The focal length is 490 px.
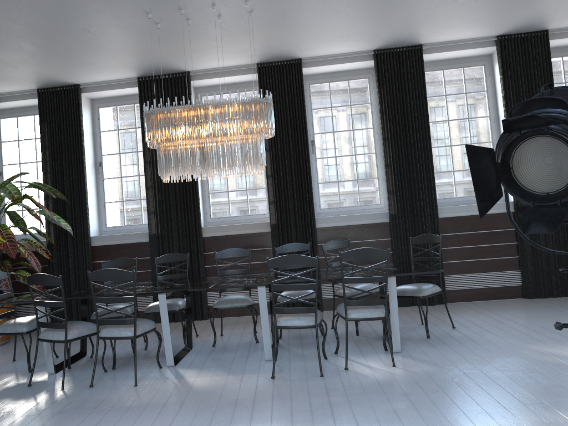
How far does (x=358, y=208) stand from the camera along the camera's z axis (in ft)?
22.0

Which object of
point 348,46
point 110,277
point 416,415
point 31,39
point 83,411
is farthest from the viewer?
point 348,46

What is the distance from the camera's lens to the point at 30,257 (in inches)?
228

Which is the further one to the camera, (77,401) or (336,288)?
(336,288)

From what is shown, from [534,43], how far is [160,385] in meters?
5.79

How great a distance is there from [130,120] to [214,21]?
2646 millimetres

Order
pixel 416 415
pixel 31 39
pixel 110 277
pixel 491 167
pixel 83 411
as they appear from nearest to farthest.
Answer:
pixel 491 167, pixel 416 415, pixel 83 411, pixel 110 277, pixel 31 39

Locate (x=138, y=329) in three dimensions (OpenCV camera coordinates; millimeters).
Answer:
(-1215, 1134, 4102)

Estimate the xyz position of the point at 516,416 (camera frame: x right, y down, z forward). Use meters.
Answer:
(1.33, 1.28, 2.81)

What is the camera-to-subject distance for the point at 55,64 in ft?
19.4

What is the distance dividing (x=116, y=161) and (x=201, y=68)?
1882 mm

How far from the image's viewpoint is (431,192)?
6223 mm

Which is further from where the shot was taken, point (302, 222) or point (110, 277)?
point (302, 222)

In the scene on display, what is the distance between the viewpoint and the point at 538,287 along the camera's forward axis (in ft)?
19.8

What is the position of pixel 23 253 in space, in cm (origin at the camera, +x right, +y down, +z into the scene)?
(-304, 70, 572)

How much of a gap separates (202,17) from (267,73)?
167 centimetres

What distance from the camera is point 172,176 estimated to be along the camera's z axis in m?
4.66

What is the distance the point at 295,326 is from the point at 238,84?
4077 millimetres

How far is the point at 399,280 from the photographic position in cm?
622

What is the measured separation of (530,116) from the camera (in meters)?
1.22

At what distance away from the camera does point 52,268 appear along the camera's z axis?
6677mm

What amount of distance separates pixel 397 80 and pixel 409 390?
4136mm

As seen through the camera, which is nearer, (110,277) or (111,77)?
(110,277)
